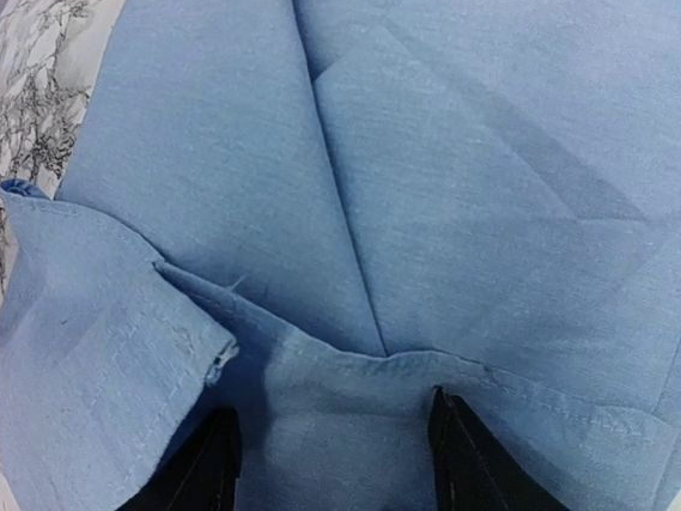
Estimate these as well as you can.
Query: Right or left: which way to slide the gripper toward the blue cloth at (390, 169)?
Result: right
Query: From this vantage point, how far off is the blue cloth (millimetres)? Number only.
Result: 100
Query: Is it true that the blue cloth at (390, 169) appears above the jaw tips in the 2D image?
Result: yes
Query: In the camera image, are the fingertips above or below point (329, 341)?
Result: below
